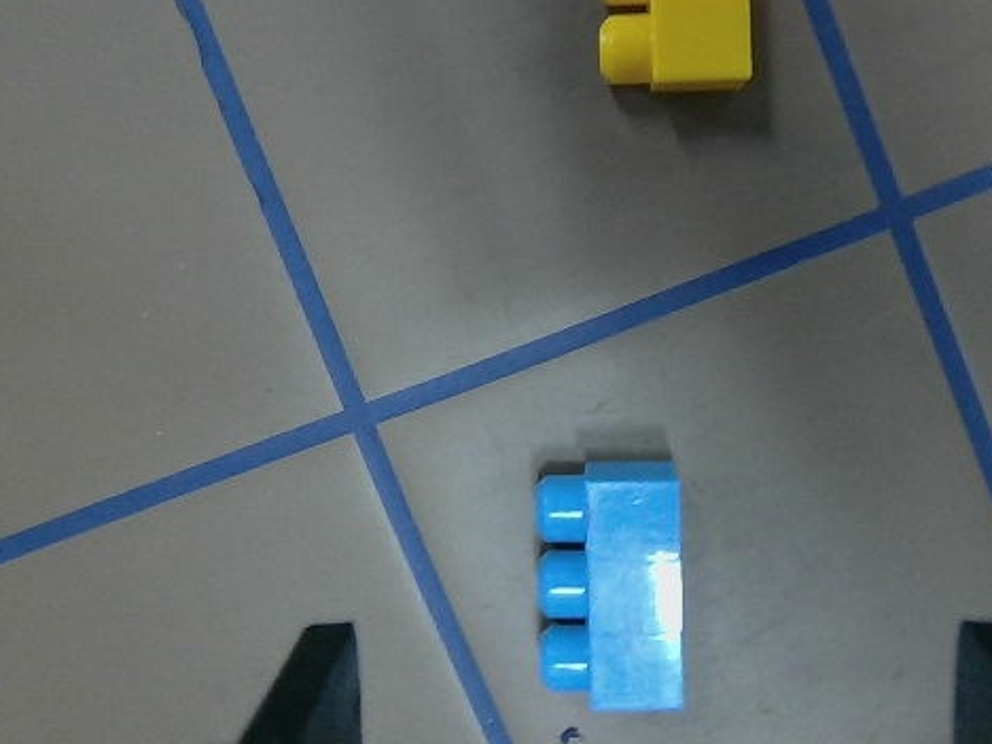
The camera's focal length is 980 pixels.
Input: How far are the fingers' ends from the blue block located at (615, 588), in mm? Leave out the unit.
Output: 239
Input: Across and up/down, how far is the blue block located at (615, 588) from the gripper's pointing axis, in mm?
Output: left by 2, down by 87
